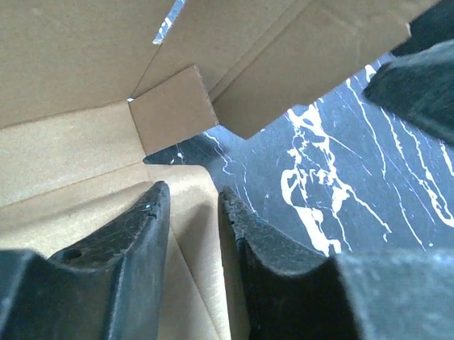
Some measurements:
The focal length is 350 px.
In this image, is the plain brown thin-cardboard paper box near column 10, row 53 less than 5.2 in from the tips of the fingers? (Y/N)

Y

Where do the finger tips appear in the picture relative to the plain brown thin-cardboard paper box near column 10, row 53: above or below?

below

